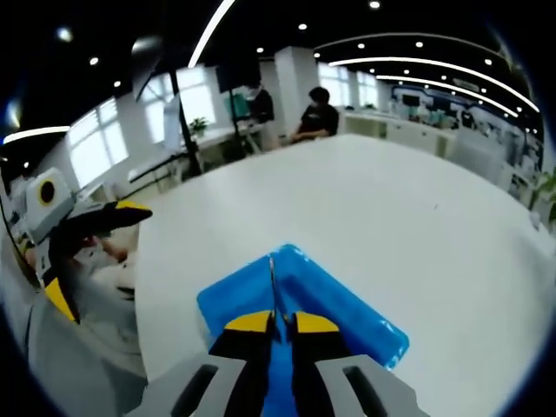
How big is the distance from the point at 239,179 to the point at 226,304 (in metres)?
0.433

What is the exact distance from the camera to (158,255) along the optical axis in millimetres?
302

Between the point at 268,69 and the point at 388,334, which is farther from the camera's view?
the point at 268,69

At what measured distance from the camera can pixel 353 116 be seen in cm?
262.2

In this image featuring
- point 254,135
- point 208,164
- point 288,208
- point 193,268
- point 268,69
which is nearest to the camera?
point 193,268

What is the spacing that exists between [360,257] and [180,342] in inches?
10.64

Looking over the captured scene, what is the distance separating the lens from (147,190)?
2.751 metres

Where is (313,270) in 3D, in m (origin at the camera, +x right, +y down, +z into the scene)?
(0.034, 0.050, 0.181)

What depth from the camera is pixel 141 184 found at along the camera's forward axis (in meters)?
2.897

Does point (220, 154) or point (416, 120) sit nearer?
point (220, 154)

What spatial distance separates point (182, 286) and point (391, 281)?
30.0 centimetres

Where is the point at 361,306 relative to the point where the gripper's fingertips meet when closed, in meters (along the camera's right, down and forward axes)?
(0.067, 0.012, 0.011)

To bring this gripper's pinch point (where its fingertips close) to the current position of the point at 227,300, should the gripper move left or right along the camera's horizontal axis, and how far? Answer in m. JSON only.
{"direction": "left", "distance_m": 0.063}

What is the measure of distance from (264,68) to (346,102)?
8.199 feet

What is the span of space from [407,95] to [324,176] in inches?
204.14

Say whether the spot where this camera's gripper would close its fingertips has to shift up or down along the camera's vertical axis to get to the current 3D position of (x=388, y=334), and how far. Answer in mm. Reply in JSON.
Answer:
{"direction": "down", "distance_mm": 32}

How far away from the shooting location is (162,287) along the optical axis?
0.238 meters

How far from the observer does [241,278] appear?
0.187 m

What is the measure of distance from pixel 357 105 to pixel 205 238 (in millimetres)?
5952

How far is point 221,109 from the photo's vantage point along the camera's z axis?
3120 mm

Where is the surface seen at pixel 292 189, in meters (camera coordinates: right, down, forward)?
(0.029, -0.077, 0.444)

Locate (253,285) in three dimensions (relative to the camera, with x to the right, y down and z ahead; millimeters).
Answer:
(-31, 73, 199)

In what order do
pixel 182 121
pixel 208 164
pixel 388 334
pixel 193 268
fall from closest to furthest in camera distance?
pixel 388 334 → pixel 193 268 → pixel 182 121 → pixel 208 164

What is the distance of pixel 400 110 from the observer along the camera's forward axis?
3477 millimetres

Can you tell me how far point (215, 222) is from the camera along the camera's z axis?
1.212 feet

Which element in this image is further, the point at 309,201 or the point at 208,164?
the point at 208,164

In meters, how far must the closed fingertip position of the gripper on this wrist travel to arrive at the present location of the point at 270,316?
0.032
